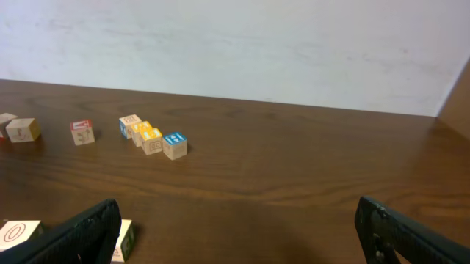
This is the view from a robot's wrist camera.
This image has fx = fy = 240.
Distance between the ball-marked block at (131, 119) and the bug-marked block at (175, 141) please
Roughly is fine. My estimate is 11 centimeters.
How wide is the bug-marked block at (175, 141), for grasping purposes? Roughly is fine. Somewhere near 4 centimeters.
